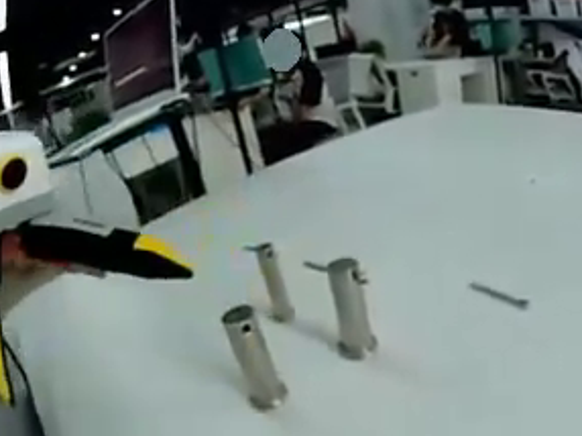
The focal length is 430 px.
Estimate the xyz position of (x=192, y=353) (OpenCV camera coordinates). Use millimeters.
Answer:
(-78, 103, 321)

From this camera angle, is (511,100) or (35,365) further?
(511,100)

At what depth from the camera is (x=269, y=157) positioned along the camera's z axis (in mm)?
2565

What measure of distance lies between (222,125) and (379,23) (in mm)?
3932

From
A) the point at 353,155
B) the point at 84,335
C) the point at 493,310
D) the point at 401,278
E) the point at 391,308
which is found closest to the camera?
the point at 493,310

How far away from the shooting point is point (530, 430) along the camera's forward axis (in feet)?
0.587

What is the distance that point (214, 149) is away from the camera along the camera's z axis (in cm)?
224.8

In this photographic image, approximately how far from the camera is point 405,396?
0.228 m

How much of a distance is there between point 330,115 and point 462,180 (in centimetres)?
211.8

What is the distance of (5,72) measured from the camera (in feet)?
13.640

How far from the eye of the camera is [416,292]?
32.6 centimetres

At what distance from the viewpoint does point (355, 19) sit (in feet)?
17.514

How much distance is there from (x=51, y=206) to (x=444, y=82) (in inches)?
134.52

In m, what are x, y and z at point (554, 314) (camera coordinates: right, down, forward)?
(0.185, 0.059, 0.258)

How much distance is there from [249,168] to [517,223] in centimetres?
179.8

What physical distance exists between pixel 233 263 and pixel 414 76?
3.219m

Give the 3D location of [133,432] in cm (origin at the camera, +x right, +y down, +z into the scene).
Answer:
(-10.9, 13.7, 25.0)

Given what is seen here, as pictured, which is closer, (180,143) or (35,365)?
(35,365)

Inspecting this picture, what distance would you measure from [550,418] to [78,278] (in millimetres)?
585

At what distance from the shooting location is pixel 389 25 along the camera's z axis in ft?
16.979

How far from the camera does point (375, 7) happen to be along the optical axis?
5215mm

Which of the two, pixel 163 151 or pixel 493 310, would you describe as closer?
pixel 493 310

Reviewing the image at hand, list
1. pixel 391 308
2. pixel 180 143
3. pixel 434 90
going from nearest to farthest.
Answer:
pixel 391 308 < pixel 180 143 < pixel 434 90
